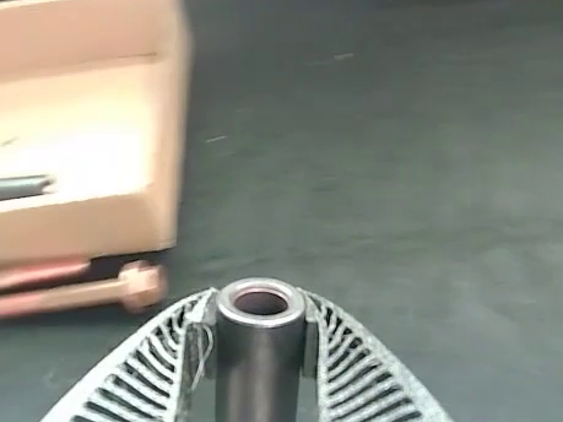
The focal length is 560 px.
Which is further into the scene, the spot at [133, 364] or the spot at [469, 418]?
spot at [469, 418]

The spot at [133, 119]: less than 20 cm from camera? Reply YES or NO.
NO

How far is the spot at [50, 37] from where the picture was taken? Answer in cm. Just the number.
32.3

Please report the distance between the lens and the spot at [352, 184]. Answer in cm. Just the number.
26.6

